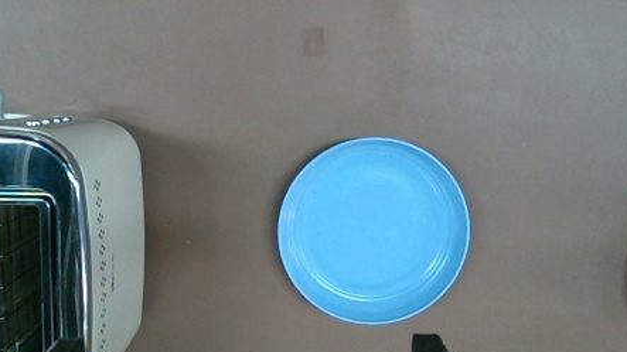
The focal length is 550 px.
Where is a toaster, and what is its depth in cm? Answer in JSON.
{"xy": [43, 188], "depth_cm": 39.7}
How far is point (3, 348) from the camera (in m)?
0.42
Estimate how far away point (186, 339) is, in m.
0.60
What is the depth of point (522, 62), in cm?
57.4
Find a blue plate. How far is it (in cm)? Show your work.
Position in the image: (372, 233)
Opposite edges: (279, 230), (469, 230)
Span in the image = 469 - 279 = 190 px
Actual span ≈ 19.7 cm
Depth = focal length * actual span / span in the image = 550 * 19.7 / 190 = 57.0 cm
